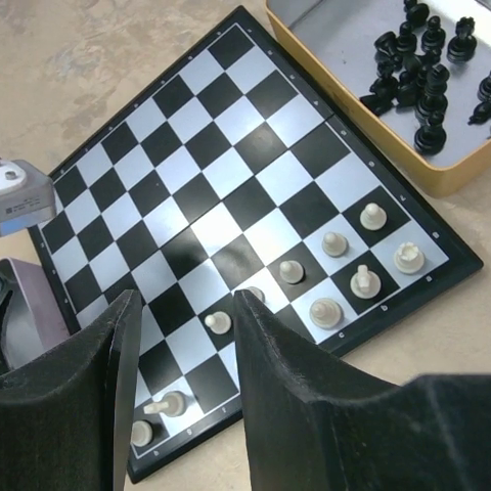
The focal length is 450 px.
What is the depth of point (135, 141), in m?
0.394
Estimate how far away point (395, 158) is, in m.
0.291
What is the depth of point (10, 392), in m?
0.064
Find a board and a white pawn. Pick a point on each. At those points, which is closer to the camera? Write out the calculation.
Board: pixel (229, 169), depth ~ 34.7 cm
White pawn: pixel (373, 217), depth ~ 28.4 cm
Depths: 28.4 < 34.7
Closer: white pawn
